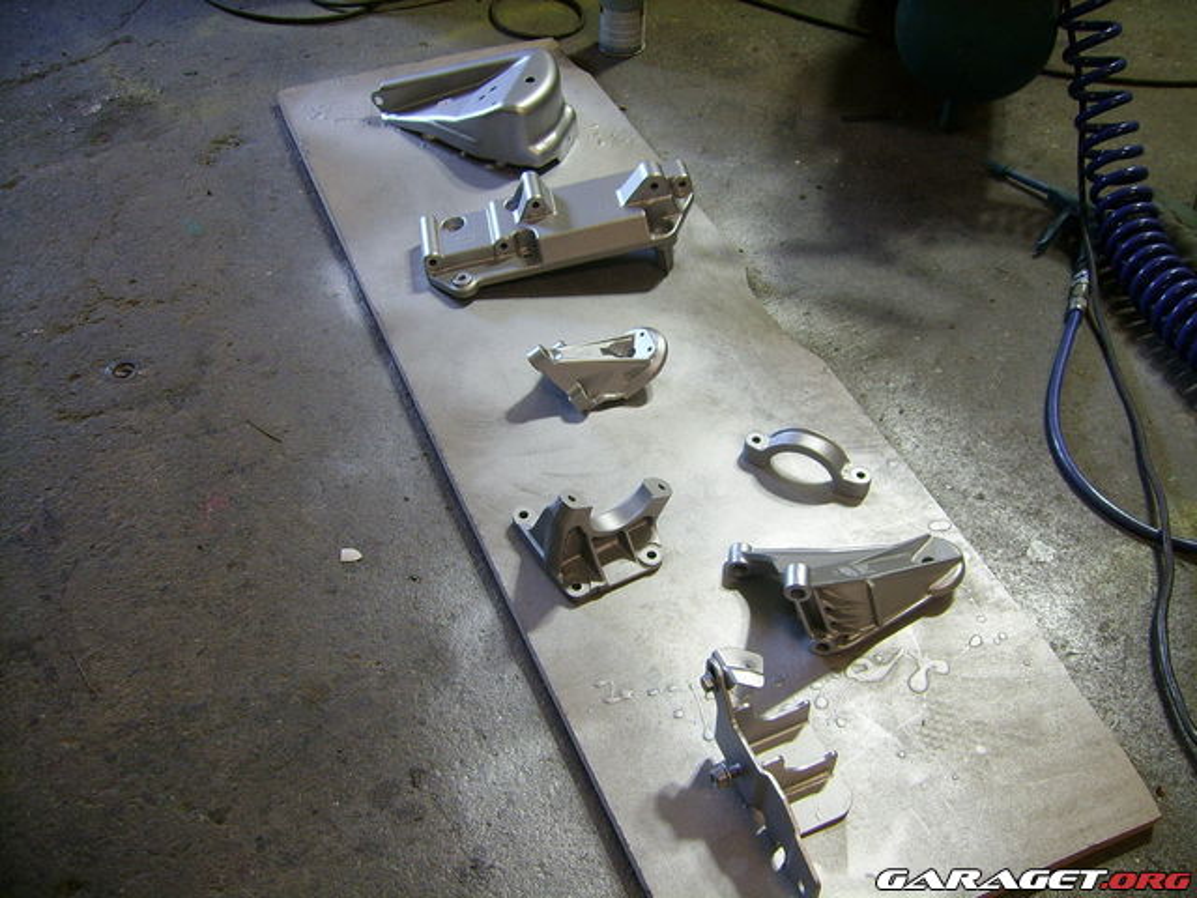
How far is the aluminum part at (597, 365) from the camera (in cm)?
123.5
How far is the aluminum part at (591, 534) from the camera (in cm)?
109.5
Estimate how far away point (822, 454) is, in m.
1.16
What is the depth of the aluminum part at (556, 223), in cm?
137.5
